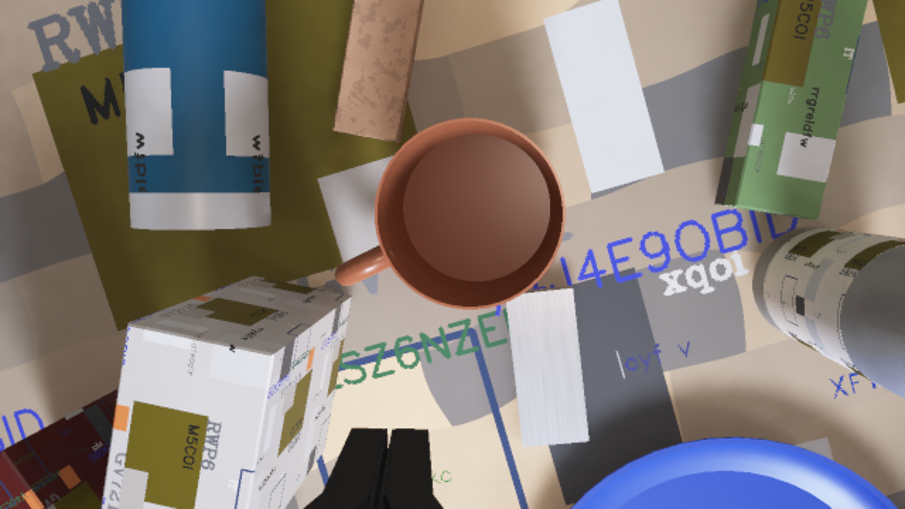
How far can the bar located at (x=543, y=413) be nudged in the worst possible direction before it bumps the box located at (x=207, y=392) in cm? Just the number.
7.5

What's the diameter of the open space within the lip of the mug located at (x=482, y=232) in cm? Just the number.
7.1

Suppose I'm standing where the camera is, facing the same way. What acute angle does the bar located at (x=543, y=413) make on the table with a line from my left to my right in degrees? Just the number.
83

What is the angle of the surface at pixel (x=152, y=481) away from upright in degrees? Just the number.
90

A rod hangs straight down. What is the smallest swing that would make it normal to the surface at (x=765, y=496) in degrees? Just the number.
0

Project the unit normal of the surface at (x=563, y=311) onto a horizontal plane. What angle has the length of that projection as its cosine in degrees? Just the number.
90

